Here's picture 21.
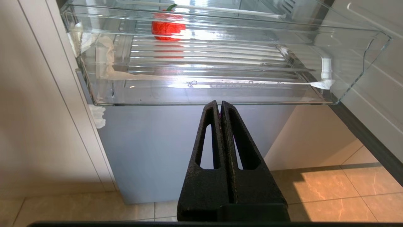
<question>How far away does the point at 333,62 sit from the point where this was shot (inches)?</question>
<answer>15.5 inches</answer>
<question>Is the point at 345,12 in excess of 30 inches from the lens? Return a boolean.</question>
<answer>false</answer>
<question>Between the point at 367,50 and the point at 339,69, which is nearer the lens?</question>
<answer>the point at 367,50</answer>
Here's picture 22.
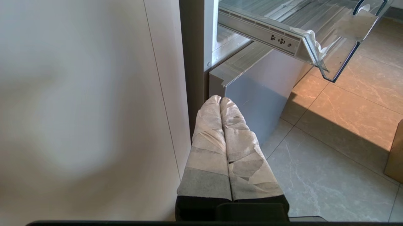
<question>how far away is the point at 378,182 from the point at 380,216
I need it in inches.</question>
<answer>7.4 inches</answer>
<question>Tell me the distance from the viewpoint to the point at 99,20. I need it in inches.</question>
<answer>10.2 inches</answer>
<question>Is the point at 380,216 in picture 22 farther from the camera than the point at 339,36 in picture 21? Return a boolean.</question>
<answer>true</answer>
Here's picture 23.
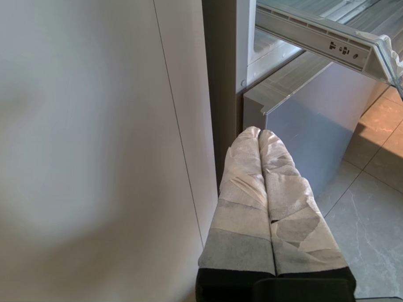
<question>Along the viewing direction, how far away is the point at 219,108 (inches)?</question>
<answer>18.8 inches</answer>
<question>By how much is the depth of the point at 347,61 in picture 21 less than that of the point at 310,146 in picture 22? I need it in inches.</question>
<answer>33.2 inches</answer>
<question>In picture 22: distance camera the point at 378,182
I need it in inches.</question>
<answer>42.5 inches</answer>
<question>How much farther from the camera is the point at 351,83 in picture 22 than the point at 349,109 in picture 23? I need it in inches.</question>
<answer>30.3 inches</answer>
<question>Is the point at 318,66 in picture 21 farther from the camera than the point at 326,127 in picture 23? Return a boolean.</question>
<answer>false</answer>
